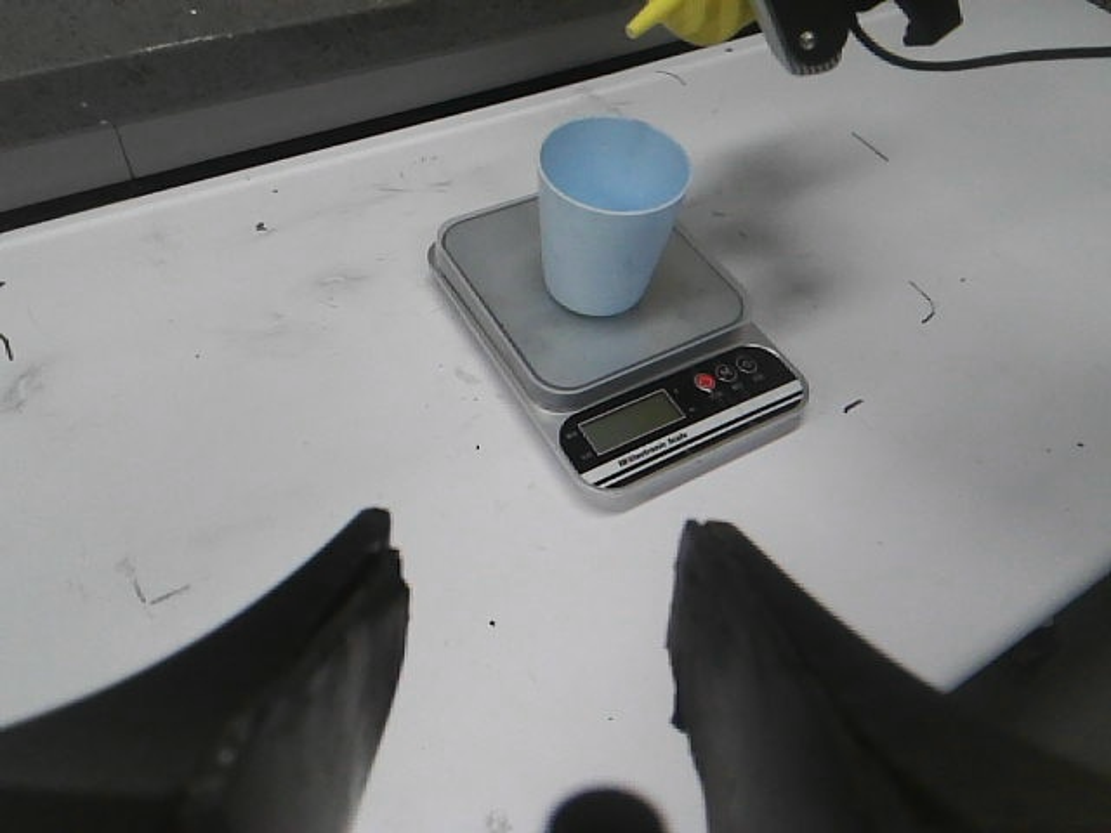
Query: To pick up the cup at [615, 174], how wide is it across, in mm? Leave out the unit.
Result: 66
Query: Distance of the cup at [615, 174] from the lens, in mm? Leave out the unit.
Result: 451
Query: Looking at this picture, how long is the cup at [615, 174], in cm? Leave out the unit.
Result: 10.1
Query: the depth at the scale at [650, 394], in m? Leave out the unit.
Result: 0.447
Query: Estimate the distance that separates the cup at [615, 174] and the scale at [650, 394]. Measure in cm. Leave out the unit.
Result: 11.8
